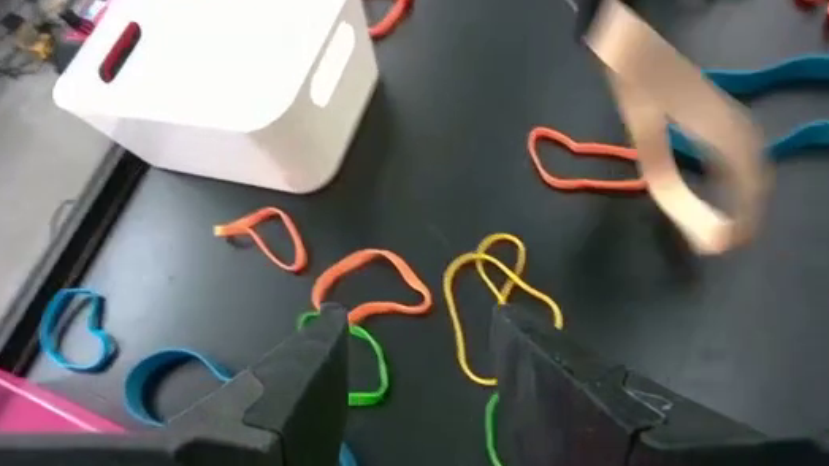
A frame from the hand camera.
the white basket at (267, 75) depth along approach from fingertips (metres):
0.328
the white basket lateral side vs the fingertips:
left
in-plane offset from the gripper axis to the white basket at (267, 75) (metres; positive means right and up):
(-0.097, 0.037)
